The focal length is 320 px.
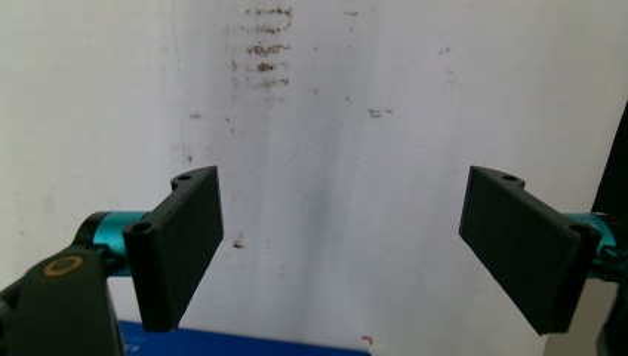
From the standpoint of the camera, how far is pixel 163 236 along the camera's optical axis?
70mm

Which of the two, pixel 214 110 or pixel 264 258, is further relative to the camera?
pixel 264 258

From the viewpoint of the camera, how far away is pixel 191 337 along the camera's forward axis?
27.2 centimetres

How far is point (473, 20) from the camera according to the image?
20.3 centimetres

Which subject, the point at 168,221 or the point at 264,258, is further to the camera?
the point at 264,258

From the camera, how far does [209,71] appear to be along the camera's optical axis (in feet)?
0.72

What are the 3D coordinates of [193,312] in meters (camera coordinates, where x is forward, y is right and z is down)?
(0.274, -0.104, 0.115)

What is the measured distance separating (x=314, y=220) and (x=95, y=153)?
17.2 cm

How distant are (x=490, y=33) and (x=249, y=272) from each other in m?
0.24

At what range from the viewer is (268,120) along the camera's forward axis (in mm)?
226

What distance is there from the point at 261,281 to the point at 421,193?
144 millimetres

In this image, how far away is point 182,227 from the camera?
0.08m

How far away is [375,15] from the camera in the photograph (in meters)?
0.20

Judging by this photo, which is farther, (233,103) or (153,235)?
(233,103)

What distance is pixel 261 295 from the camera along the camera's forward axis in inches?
10.46

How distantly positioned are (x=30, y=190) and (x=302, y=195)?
21.6cm

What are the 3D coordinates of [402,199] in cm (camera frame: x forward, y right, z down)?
(23.7, 6.5, 1.6)

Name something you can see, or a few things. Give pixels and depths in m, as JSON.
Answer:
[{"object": "brown stains", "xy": [268, 51], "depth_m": 0.214}]
